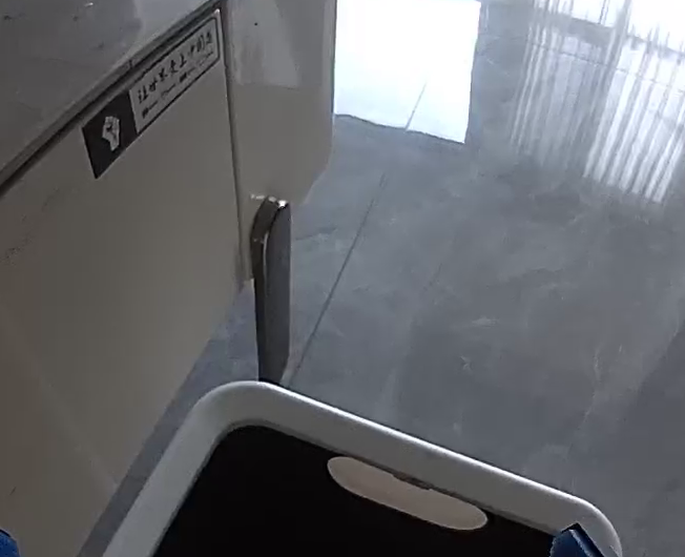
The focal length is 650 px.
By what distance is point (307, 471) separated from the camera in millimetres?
312

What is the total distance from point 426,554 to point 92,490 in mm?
200

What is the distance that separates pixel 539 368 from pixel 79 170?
0.553 meters

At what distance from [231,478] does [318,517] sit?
7.4 cm

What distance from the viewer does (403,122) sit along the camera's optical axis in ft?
3.278

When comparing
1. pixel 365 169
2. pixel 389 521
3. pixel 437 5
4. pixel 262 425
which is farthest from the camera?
pixel 437 5

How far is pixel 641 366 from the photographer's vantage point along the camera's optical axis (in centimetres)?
69.0

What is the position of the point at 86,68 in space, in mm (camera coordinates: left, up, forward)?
(108, 94, 255)

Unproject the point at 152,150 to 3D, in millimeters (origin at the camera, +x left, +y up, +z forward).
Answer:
(94, 66, 312)

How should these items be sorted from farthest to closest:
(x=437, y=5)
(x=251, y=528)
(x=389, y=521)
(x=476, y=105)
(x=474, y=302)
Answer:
1. (x=437, y=5)
2. (x=476, y=105)
3. (x=474, y=302)
4. (x=251, y=528)
5. (x=389, y=521)

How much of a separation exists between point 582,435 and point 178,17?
0.549 metres

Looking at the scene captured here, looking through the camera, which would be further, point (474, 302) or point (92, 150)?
point (474, 302)

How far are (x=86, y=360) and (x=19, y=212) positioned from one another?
0.343 ft

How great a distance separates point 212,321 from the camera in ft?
1.512

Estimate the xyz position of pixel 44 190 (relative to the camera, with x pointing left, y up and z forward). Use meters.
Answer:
(0.118, 0.038, 0.239)

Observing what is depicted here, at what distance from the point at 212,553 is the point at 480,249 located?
57.1 cm

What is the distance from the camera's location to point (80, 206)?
0.267 meters

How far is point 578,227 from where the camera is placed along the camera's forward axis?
84.7 cm

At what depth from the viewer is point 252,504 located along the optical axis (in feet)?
1.134

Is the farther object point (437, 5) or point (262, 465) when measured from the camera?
point (437, 5)

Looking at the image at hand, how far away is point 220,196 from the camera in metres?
0.406

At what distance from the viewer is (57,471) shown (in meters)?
0.303

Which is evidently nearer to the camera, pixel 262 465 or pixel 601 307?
pixel 262 465
